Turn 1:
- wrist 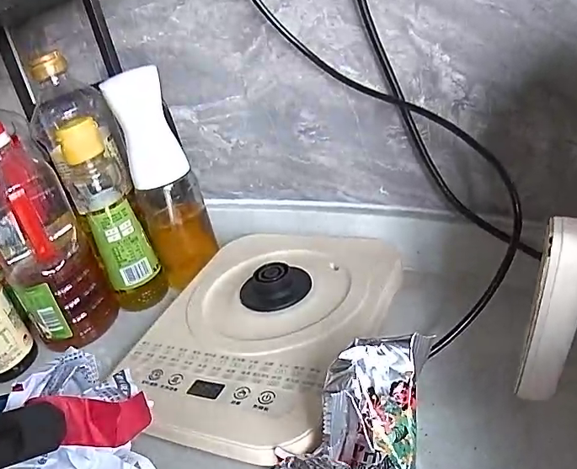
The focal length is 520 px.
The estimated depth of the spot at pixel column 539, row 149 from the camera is 349mm.
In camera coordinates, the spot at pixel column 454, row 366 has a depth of 333mm.
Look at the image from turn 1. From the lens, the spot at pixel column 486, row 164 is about 376mm away.
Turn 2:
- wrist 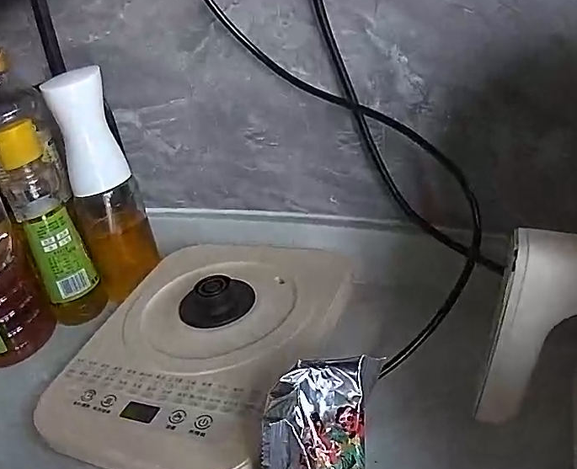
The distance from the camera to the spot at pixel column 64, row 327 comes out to 434mm.
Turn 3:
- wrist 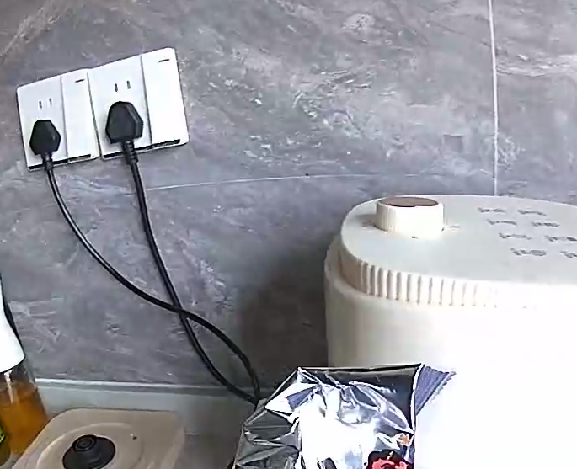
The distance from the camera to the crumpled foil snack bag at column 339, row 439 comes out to 151mm.
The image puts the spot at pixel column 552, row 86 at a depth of 379mm.
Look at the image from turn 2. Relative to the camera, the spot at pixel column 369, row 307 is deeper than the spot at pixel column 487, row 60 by 72mm.
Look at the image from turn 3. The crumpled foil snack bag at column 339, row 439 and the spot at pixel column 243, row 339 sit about 353mm from each other.
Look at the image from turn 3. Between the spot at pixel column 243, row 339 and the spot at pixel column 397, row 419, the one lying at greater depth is the spot at pixel column 243, row 339.
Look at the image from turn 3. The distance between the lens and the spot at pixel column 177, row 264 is 489mm.
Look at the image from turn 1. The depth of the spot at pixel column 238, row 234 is 504mm.
